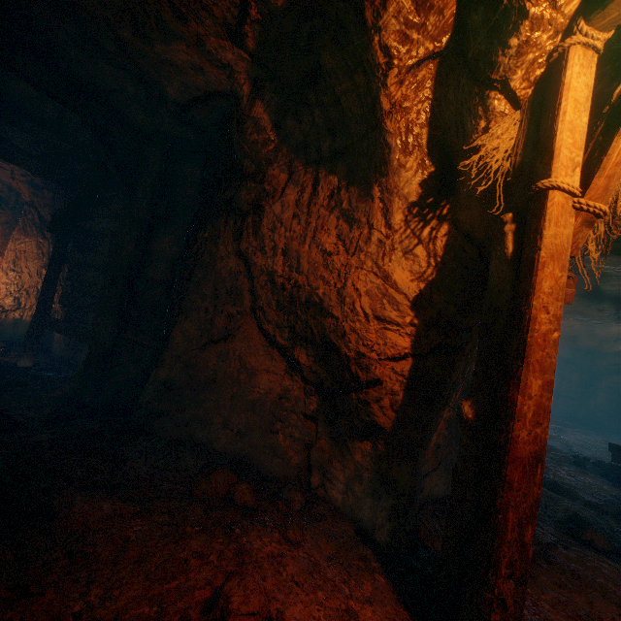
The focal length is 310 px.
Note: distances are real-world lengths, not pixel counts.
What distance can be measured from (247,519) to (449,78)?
4.07 metres

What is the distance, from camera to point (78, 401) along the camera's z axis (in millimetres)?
4551

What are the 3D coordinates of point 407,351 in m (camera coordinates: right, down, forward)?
(0.93, 0.40, 2.98)

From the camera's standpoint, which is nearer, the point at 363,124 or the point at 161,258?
the point at 363,124

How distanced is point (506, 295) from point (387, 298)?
107 cm

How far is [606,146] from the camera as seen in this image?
188cm

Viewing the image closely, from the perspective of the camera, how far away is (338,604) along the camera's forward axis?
2059 millimetres

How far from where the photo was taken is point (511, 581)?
5.74ft

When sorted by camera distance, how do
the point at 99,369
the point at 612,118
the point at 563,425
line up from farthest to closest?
the point at 563,425 → the point at 99,369 → the point at 612,118

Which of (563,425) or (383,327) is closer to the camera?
(383,327)

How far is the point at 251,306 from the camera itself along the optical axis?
13.5 ft

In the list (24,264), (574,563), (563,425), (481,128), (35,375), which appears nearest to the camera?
(481,128)

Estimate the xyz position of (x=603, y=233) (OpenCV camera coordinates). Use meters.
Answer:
(2.22, -0.59, 2.36)

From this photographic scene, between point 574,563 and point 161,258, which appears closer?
point 574,563

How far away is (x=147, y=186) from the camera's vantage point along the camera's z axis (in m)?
4.90

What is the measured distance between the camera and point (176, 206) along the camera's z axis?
5379 mm

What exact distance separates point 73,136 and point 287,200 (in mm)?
4897

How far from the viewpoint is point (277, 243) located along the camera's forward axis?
3.87 meters

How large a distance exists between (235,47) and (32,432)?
4.78 meters

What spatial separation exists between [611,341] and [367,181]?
1988cm

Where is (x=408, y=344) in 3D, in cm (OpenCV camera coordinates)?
(94, 33, 297)

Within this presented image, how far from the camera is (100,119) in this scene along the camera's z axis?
15.0 ft

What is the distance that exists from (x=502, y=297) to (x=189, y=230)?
4.61 meters
